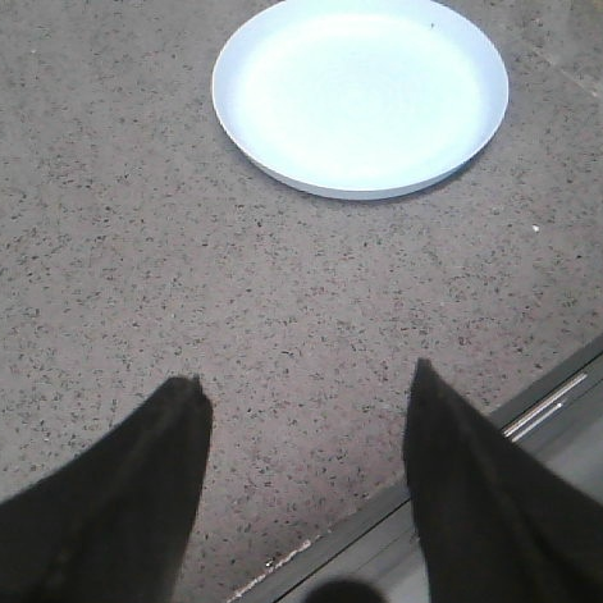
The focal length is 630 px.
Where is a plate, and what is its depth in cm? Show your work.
Position in the image: (353, 99)
Edges: (213, 99), (507, 99)
Apparent span = 507 − 213 = 294 px
Real span ≈ 18.1 cm
Depth = focal length × real span ÷ apparent span = 630 × 18.1 ÷ 294 = 38.8 cm
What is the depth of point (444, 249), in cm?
34.8
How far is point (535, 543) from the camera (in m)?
0.072
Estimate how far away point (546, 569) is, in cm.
6.9
